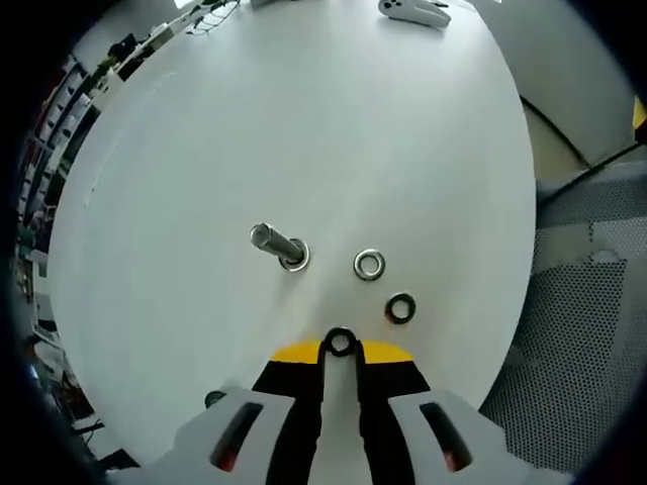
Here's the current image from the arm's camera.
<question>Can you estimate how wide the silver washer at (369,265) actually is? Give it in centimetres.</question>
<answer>The silver washer at (369,265): about 2.0 cm.</answer>
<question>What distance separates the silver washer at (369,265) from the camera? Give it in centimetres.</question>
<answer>13.3 cm.</answer>
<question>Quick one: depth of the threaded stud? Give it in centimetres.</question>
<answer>Roughly 8.7 cm.</answer>
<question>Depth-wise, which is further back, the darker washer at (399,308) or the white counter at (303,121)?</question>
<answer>The white counter.</answer>
